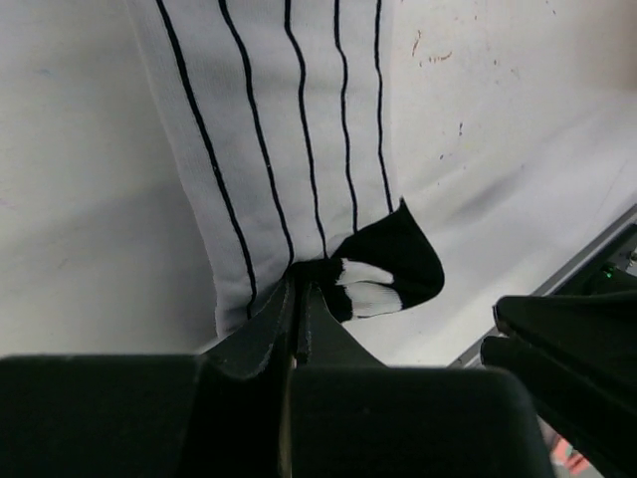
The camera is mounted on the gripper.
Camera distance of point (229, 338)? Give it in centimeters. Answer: 8.9 centimeters
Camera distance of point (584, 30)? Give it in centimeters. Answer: 21.1 centimeters
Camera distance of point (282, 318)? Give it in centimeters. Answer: 10.1 centimeters
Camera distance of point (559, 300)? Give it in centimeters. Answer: 13.0 centimeters
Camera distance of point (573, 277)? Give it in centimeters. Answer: 37.3 centimeters
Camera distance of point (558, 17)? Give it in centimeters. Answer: 19.2 centimeters
